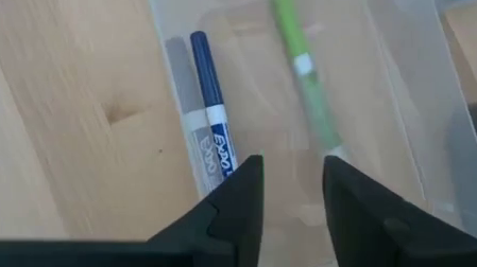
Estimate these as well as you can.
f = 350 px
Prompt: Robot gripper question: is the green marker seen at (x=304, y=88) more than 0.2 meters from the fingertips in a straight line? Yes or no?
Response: no

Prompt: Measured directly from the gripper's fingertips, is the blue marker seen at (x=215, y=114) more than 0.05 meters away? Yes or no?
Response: yes

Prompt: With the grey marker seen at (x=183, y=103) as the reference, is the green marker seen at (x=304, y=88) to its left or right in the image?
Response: right

